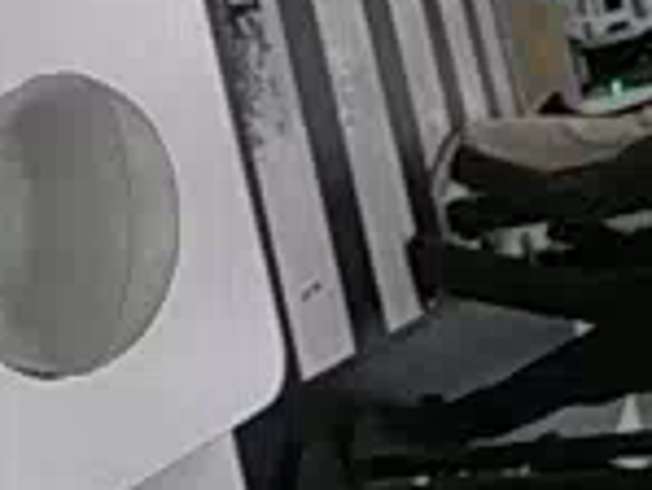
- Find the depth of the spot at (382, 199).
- Close to 11.2 ft.
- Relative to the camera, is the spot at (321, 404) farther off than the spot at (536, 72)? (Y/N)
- N
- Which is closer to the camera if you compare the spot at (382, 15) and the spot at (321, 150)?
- The nearer one is the spot at (321, 150).
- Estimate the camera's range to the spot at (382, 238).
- I'd say 10.9 ft.
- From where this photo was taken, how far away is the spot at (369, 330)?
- The spot at (369, 330) sits about 9.9 ft away.
